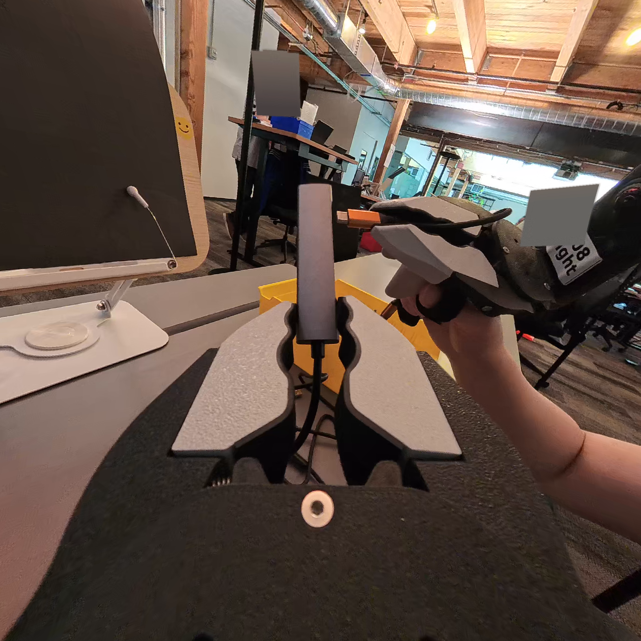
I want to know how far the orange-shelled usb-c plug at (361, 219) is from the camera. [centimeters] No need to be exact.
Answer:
~17 cm.
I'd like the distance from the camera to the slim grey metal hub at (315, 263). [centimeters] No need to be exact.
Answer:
~15 cm.
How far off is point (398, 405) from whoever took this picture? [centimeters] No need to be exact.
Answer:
~7 cm.
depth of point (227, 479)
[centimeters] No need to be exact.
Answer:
~6 cm.
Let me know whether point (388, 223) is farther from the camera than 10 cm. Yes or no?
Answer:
Yes.
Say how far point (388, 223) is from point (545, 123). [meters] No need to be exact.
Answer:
~6.61 m.
